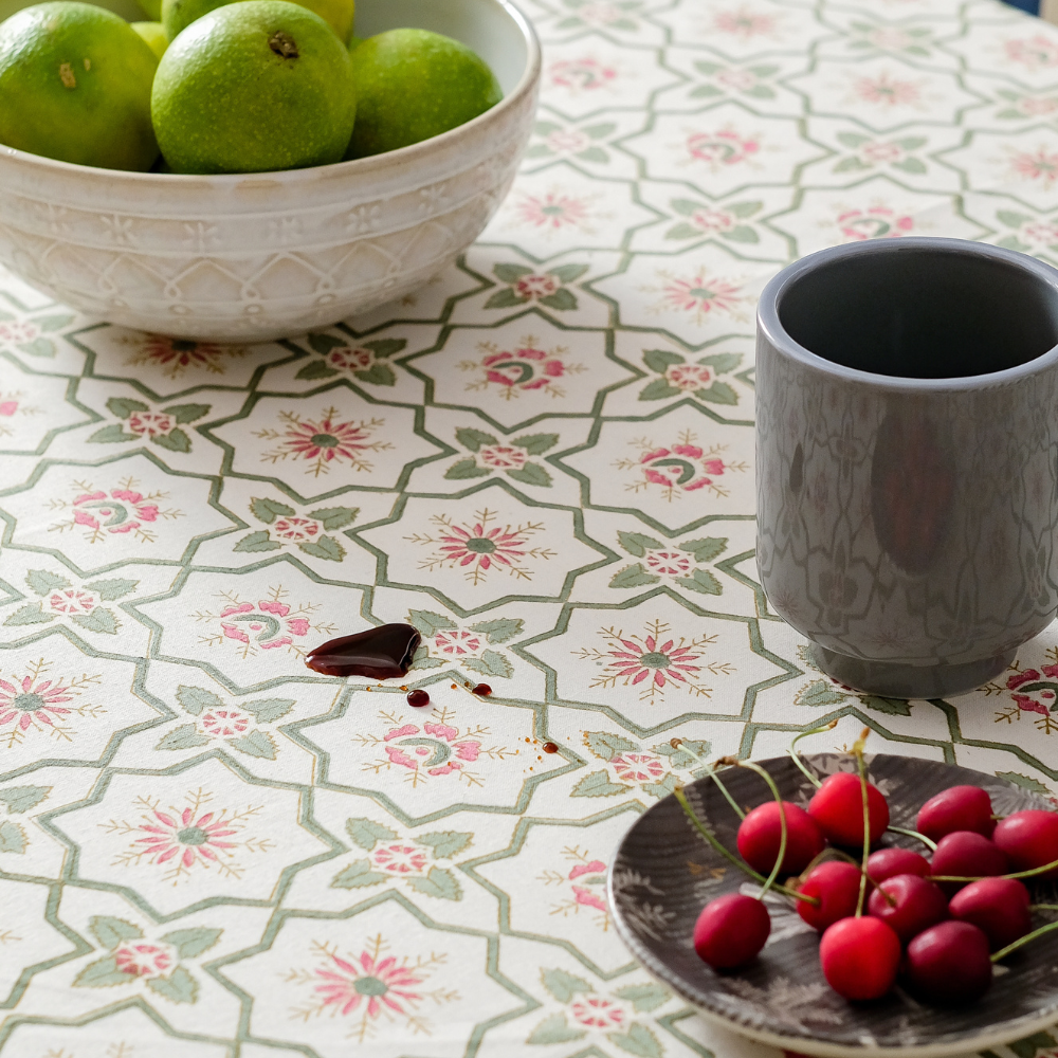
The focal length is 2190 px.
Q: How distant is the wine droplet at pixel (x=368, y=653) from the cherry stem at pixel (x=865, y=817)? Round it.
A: 17 centimeters
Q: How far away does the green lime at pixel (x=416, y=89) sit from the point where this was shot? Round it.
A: 74 centimeters
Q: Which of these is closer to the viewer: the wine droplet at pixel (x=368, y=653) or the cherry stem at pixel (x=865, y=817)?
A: The cherry stem
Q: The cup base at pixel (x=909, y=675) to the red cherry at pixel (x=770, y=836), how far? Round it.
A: 9 centimeters
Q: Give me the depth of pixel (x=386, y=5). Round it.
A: 86 centimeters
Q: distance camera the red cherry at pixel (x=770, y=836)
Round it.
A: 53 centimeters
